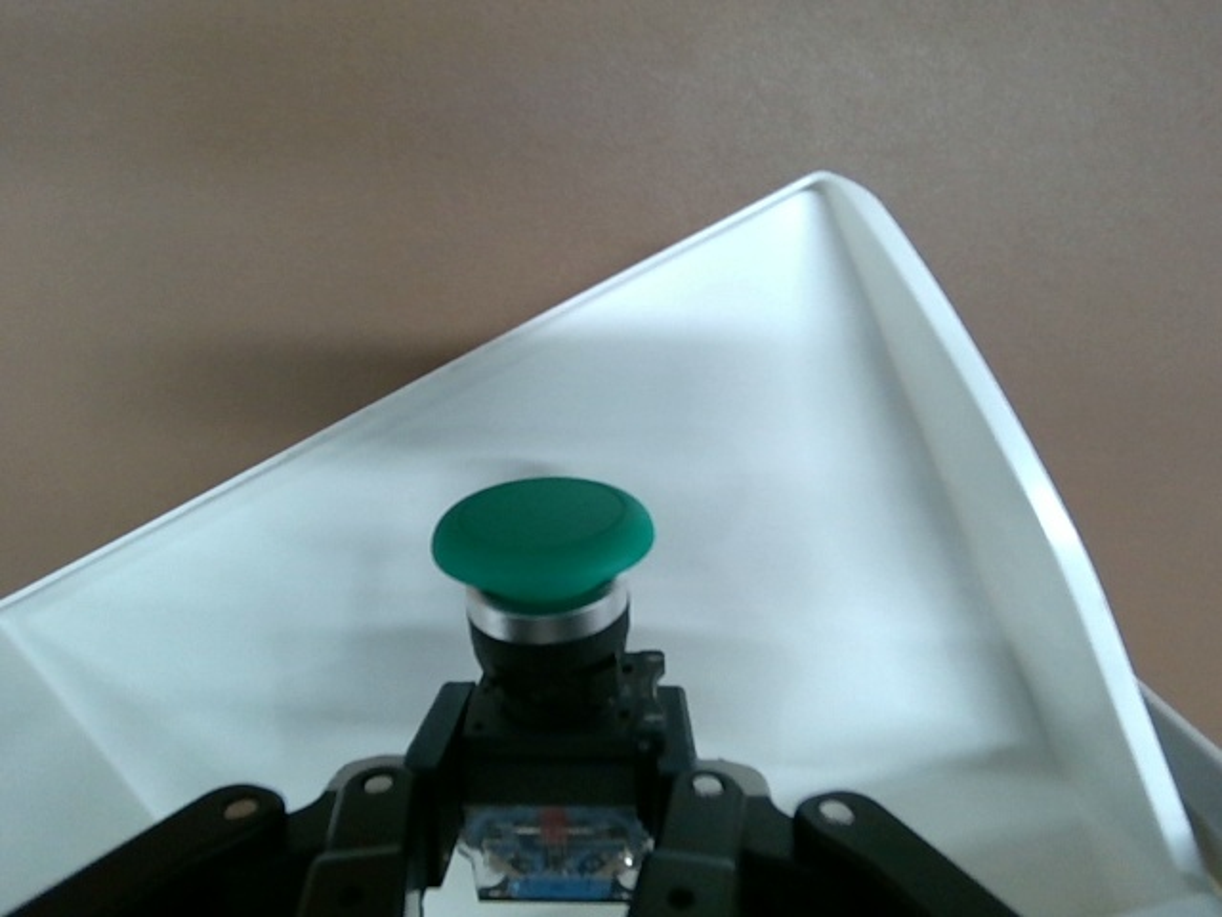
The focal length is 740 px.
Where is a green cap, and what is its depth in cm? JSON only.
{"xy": [537, 543], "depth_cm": 13.8}
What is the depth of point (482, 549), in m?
0.138
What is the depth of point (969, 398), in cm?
22.9
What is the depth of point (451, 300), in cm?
25.2
